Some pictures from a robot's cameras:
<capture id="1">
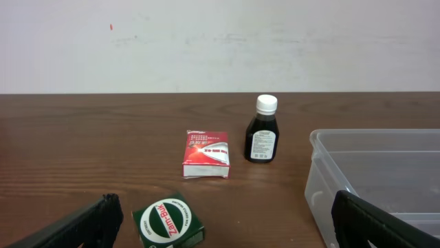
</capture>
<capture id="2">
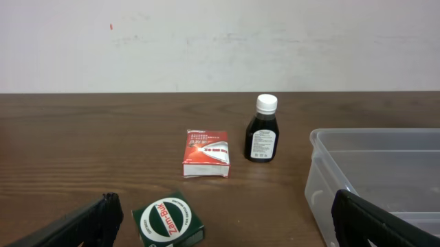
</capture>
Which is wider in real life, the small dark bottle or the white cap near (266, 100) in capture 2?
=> the small dark bottle
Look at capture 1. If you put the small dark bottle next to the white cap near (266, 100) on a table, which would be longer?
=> the small dark bottle
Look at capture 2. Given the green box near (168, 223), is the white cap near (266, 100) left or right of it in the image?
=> right
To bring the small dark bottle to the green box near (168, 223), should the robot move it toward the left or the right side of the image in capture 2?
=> left
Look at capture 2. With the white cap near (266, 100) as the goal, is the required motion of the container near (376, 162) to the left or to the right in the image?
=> left
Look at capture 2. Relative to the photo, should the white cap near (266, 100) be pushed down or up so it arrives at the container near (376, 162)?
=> down
